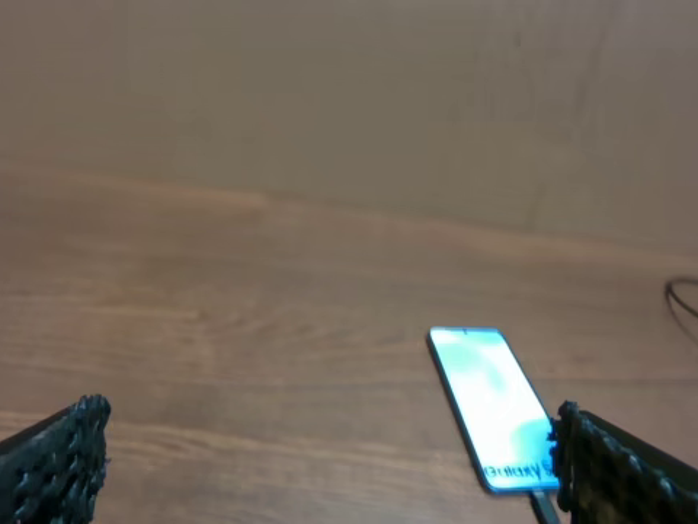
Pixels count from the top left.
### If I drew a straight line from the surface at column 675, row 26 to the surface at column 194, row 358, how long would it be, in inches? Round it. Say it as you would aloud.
Twenty-four inches.

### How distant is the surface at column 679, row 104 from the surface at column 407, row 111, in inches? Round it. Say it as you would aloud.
Thirteen inches.

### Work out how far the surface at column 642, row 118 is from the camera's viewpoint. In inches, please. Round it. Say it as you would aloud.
Twenty-three inches.

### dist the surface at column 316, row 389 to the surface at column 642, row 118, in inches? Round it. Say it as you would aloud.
Twenty-one inches.

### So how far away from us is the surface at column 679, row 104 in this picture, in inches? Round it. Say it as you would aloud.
Twenty-three inches.

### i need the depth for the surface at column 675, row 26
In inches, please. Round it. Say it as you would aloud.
Twenty-one inches.

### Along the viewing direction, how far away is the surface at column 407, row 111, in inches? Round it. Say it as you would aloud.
Twenty-three inches.

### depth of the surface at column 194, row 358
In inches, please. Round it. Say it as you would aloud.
Fifteen inches.

